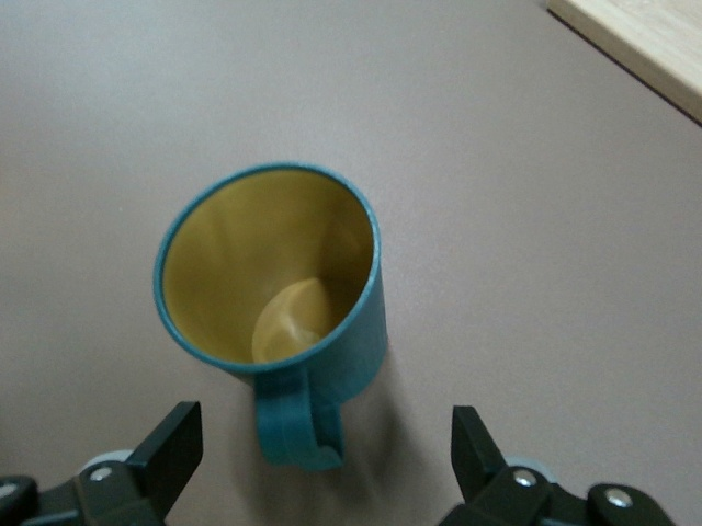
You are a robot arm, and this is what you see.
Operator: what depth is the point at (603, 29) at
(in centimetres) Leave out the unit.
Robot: 30.4
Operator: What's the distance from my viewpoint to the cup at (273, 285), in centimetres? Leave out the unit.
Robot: 23.3
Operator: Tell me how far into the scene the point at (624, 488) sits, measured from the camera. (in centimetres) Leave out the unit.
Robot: 9.7
